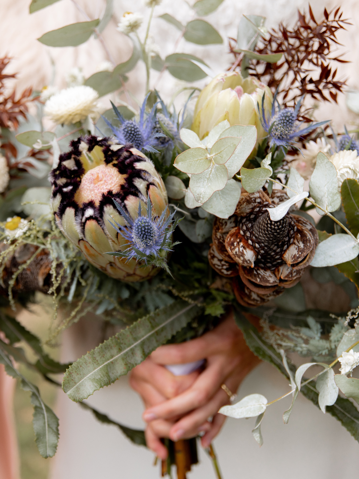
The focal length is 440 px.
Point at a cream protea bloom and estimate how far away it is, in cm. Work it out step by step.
Pixel: (231, 104)
Edge pixels: (195, 113), (271, 93)
Span in the image = sqrt((271 - 195)^2 + (113 - 93)^2) = 79 px
Real span ≈ 6.5 cm
Depth = focal length * real span / span in the image = 440 * 6.5 / 79 = 36.2 cm
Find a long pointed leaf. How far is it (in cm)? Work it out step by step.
Pixel: (125, 350)
Edge pixels: (65, 392), (196, 304)
Span in the image = sqrt((196 - 65)^2 + (392 - 304)^2) = 158 px
Real span ≈ 14.2 cm
Depth = focal length * real span / span in the image = 440 * 14.2 / 158 = 39.5 cm
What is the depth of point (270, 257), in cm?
34.9
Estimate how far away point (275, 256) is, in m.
0.35
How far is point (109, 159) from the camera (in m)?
0.34
